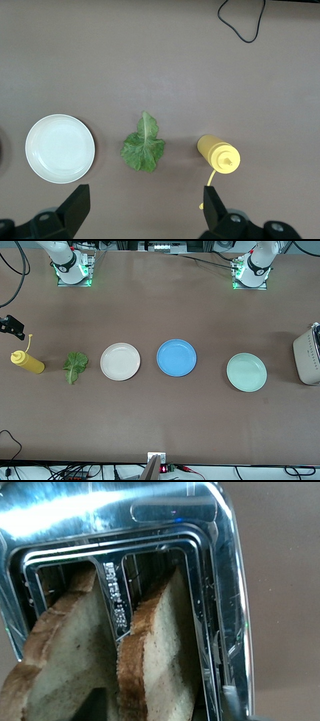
the slice seen at x=159, y=669 camera range: 0.158 m.
end effector lateral offset to the slice seen at x=159, y=669: Left 0.003 m.
